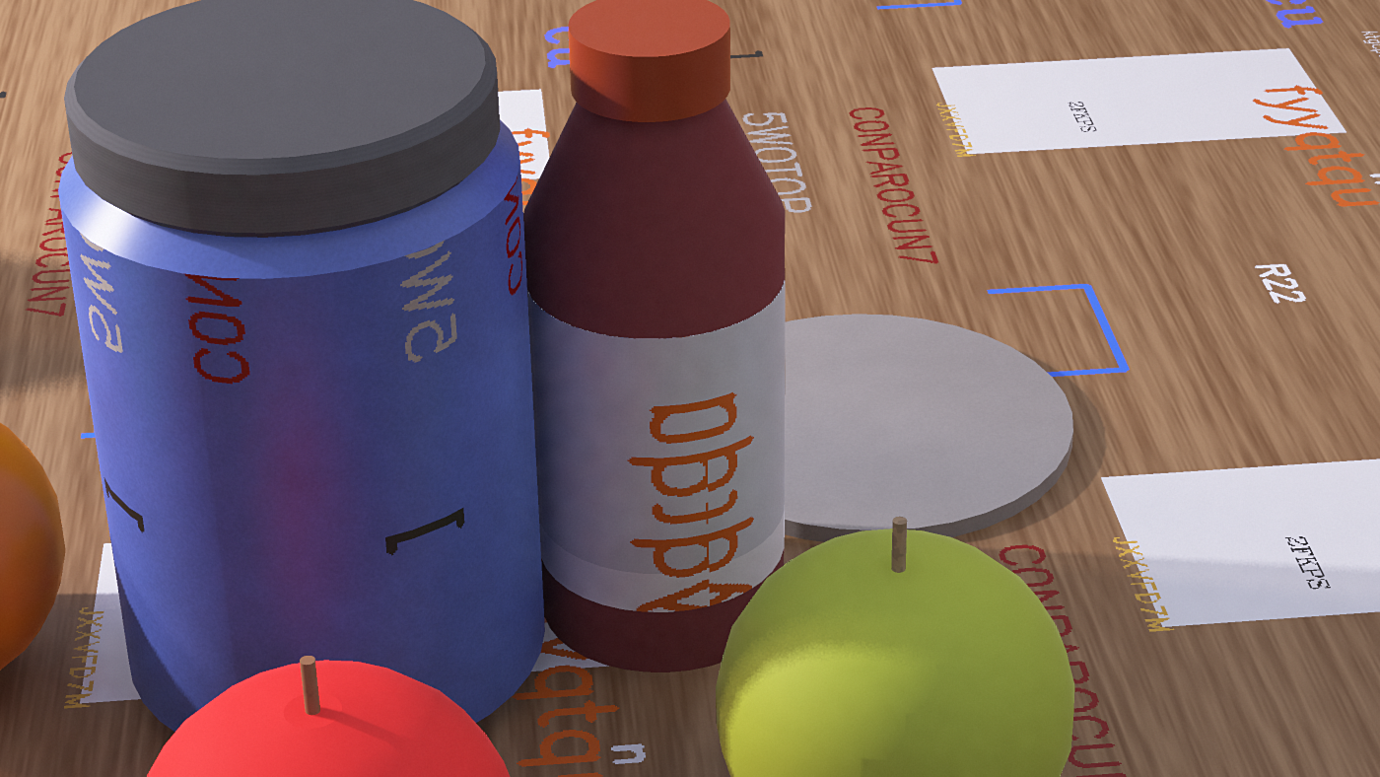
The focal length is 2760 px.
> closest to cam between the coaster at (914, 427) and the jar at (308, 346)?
the jar
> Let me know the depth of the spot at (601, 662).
55.9 centimeters
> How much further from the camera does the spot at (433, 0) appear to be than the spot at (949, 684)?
38.3 centimeters
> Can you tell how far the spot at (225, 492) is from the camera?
49.2 centimeters
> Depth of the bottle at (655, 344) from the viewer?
51.6 centimeters
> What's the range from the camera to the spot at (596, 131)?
51.0 centimeters
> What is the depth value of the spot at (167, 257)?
47.2 centimeters
